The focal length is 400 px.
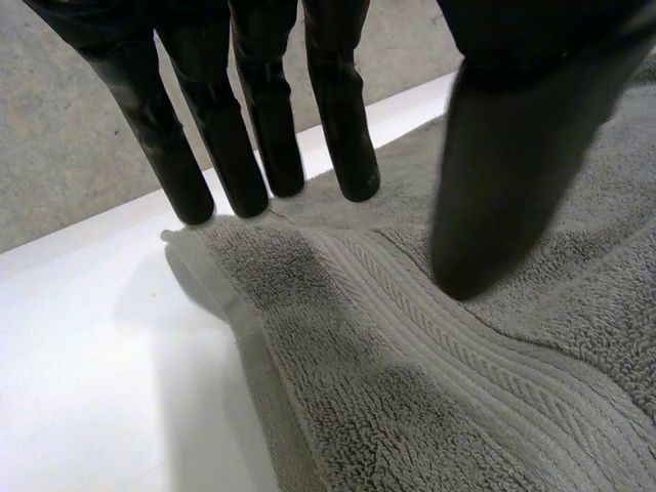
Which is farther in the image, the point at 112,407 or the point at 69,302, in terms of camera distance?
the point at 69,302

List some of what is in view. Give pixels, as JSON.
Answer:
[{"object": "towel", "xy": [460, 390]}]

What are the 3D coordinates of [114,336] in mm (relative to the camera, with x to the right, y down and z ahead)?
(-149, 61, 278)

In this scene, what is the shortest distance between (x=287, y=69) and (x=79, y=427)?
0.619 m

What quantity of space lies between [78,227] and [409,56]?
655mm

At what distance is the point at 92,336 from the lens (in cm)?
28.6

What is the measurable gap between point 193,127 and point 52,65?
7.54 inches

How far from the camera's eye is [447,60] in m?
0.826

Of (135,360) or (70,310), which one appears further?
(70,310)

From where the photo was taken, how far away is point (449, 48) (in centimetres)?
82.1

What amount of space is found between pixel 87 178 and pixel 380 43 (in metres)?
0.553

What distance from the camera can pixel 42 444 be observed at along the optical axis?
0.669 feet

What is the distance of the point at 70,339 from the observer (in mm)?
291

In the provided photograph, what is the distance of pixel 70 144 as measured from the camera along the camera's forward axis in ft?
1.852

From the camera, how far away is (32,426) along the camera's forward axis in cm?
21.7

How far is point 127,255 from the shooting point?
0.410m

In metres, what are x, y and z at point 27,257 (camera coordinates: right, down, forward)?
(-0.384, 0.011, 0.508)

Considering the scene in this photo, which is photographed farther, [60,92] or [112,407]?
[60,92]
